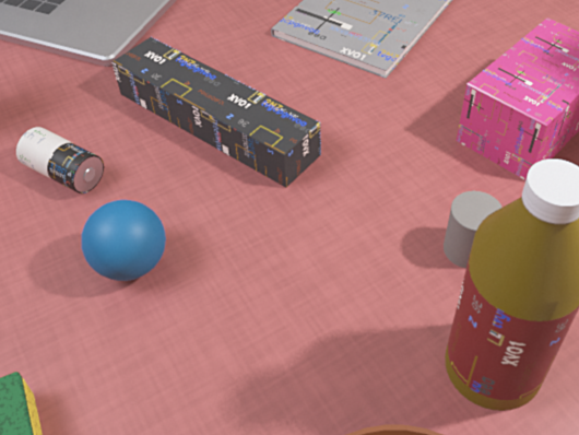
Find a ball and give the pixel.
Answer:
[122,239]

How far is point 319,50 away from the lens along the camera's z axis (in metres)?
0.679

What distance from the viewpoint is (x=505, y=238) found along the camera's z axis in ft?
1.136

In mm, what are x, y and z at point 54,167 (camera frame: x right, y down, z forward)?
(-181, -39, 555)

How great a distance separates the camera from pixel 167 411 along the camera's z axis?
45.0 centimetres

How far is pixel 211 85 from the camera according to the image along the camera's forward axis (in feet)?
1.944

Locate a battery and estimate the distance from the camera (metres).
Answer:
(60, 160), 0.553 metres

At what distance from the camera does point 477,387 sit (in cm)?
42.6

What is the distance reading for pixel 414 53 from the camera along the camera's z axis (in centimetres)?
67.6

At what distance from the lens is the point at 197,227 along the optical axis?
0.544 m

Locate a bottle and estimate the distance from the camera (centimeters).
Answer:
(522,289), 34.4 centimeters

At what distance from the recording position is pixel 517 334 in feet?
1.214
